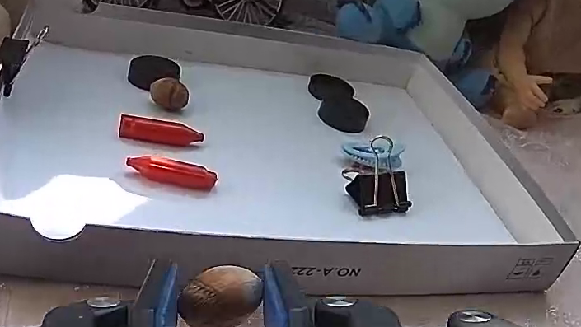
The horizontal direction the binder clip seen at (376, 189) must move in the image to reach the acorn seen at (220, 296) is left.
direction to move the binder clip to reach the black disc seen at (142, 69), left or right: left
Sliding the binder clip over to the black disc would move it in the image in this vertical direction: up.
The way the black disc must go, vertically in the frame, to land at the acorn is down.
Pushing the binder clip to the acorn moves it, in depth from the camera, closer
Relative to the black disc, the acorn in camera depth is closer.
